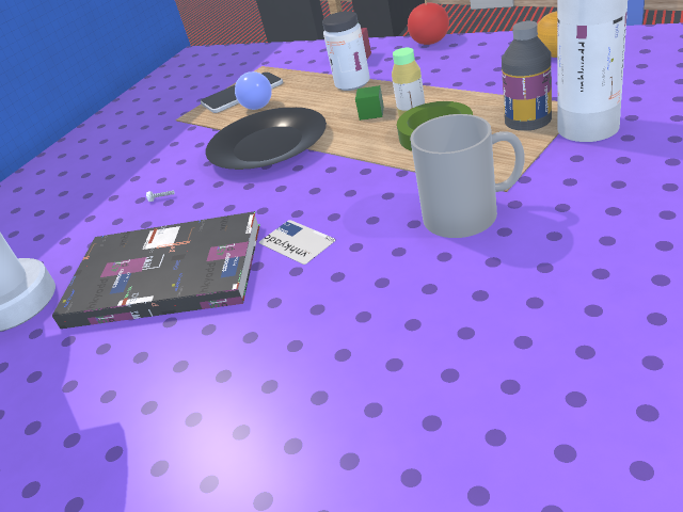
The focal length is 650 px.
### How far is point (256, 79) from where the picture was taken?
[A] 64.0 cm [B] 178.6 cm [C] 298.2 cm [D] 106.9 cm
D

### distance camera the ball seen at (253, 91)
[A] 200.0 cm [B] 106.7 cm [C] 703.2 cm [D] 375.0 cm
B

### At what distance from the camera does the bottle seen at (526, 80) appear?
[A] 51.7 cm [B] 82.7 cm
B

